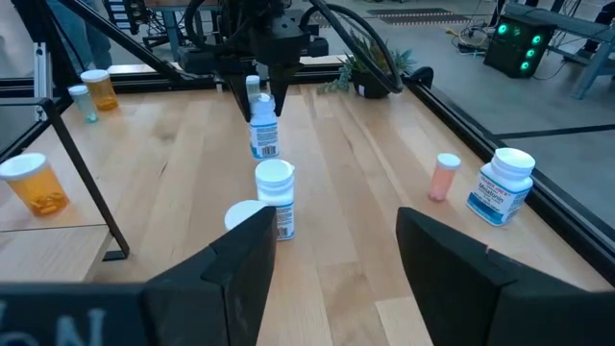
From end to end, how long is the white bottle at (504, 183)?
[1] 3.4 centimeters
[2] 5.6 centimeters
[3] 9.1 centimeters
3
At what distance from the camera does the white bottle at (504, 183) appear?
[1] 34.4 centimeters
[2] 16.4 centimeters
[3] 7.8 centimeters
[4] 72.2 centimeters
1
